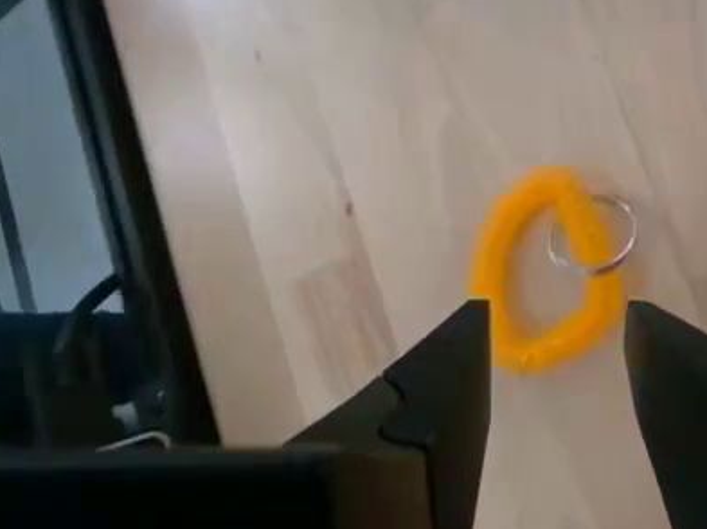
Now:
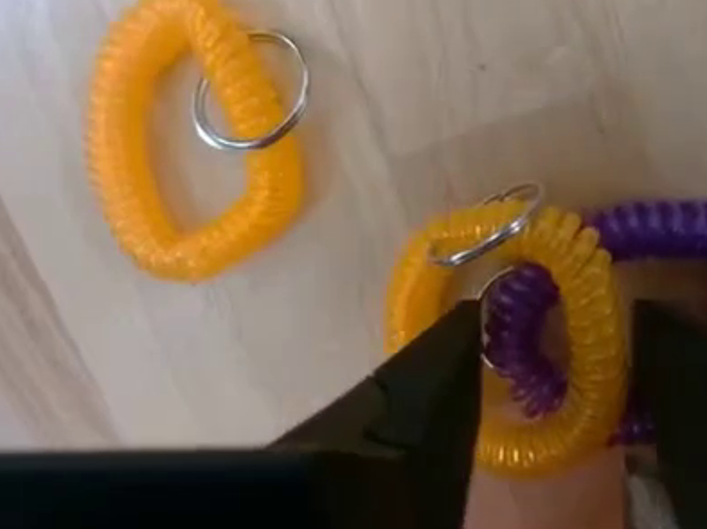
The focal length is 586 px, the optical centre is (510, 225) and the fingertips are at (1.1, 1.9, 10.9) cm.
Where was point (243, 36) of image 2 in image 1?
[589, 199]
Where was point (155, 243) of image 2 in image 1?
[503, 344]
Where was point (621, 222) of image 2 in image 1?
out of view
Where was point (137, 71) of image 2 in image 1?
[508, 224]
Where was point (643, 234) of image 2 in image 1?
out of view
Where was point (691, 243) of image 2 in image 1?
out of view
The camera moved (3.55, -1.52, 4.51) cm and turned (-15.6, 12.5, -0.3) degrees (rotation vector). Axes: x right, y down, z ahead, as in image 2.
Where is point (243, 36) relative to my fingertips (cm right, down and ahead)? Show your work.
Same point in image 1: (589, 199)
Lens distortion: small
Corrected for the turn = (589, 199) rotated by (15.6, -12.5, 0.3) degrees = (461, 33)
Parallax in x = 461 − 243 = 218 px
Pixels from centre = 461 − 510 = -49 px
Depth = (focal length × move right − pixels from centre × move ahead) / parallax = (586 × 3.55 − (-49) × 4.51) / 218 = (2080.3 − (-220.99)) / 218 = 2301.29 / 218 = 10.6 cm
Right of the camera = (x − centre x) × depth / focal length = (243 − 510) × 10.6 / 586 = -4.8 cm
Down from the camera = (y − centre y) × depth / focal length = (36 − 225) × 10.6 / 586 = -3.4 cm
From the fingertips = (right, down, depth) − fingertips = (-4.8, -3.4, 10.6) − (1.1, 1.9, 10.9) = (-5.9, -5.3, -0.3) cm
Would the fingertips close on that exact spot? no
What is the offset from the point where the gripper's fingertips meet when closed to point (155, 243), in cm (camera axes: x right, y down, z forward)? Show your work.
Same point in image 1: (503, 344)
Lens distortion: small
Corrected for the turn = (503, 344) rotated by (15.6, -12.5, 0.3) degrees = (373, 183)
Parallax in x = 373 − 155 = 218 px
Pixels from centre = 373 − 510 = -137 px
Depth = (focal length × move right − pixels from centre × move ahead) / parallax = (586 × 3.55 − (-137) × 4.51) / 218 = (2080.3 − (-617.87)) / 218 = 2698.17 / 218 = 12.4 cm
Right of the camera = (x − centre x) × depth / focal length = (155 − 510) × 12.4 / 586 = -7.5 cm
Down from the camera = (y − centre y) × depth / focal length = (243 − 225) × 12.4 / 586 = 0.4 cm
From the fingertips = (right, down, depth) − fingertips = (-7.5, 0.4, 12.4) − (1.1, 1.9, 10.9) = (-8.6, -1.5, 1.5) cm
Would the fingertips close on that exact spot? no
